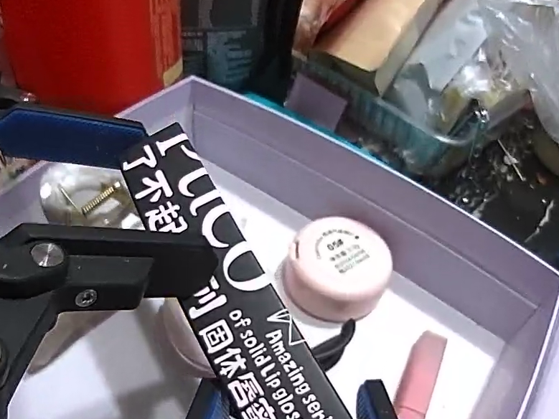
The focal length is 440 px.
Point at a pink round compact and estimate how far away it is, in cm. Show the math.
Position in the image: (339, 265)
Opposite edges: (290, 246), (383, 293)
Size in the image = √((383 − 290)² + (293 − 246)²) = 104 px
True size ≈ 4.8 cm
Depth = focal length × true size / size in the image = 440 × 4.8 / 104 = 20.3 cm
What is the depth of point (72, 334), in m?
0.188
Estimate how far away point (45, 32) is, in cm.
16.5
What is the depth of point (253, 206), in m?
0.245
